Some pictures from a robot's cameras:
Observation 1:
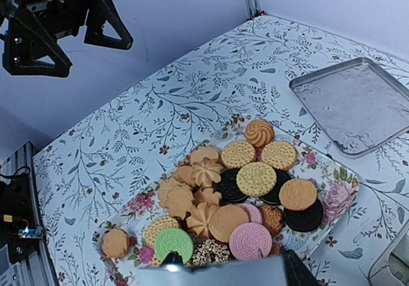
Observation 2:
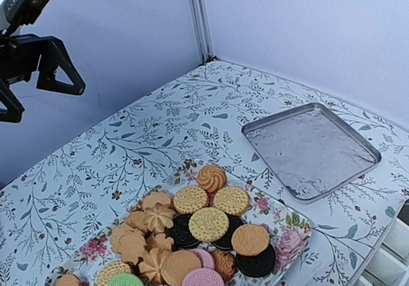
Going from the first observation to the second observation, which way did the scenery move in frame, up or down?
down

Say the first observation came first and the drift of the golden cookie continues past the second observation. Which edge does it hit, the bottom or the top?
the bottom

